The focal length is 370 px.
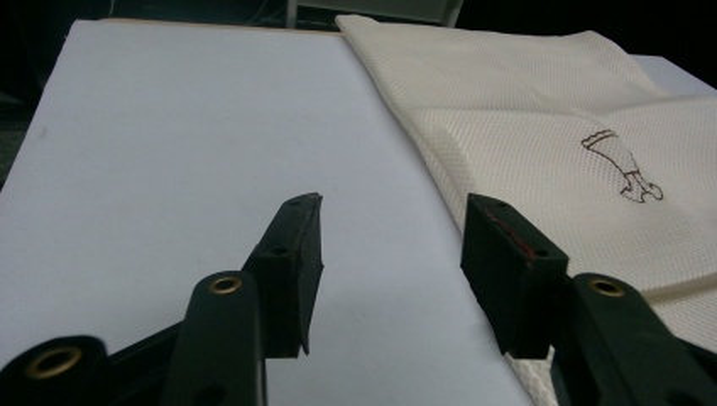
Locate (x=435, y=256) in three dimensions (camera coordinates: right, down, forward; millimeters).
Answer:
(46, 32, 219)

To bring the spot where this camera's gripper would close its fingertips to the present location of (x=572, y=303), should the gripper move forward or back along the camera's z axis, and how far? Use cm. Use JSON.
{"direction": "back", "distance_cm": 4.6}

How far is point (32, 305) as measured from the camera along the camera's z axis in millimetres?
158

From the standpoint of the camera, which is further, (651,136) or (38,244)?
(651,136)

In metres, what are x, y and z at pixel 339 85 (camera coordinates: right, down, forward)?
(-0.018, -0.105, 0.327)

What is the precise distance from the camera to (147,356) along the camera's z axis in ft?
0.208

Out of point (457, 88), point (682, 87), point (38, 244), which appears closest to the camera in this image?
point (38, 244)

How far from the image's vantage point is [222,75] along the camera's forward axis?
30.3cm

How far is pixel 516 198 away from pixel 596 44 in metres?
0.368

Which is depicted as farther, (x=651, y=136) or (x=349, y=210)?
(x=651, y=136)

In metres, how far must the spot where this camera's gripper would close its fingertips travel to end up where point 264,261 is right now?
0.050

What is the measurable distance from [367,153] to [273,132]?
0.070 metres

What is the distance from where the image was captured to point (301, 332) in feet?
0.256

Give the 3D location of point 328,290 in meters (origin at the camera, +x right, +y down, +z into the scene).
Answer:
(-0.015, 0.045, 0.191)

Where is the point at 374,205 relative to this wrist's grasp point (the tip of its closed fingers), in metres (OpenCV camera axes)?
(0.001, -0.006, 0.124)

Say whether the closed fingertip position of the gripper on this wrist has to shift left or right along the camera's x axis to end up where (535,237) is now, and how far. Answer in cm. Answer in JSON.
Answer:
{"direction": "right", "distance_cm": 2.9}

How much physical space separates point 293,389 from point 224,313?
0.369ft

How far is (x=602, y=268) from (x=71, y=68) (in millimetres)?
400

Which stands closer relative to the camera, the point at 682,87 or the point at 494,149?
the point at 494,149

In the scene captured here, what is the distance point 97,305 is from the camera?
6.44 inches

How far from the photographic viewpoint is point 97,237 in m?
0.185

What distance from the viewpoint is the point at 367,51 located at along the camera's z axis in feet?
1.199

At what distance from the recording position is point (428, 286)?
204 mm

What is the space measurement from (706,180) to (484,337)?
0.306 metres

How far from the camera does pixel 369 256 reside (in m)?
0.210

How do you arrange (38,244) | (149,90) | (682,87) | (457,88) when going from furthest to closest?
(682,87), (457,88), (149,90), (38,244)

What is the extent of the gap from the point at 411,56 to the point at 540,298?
1.195 ft
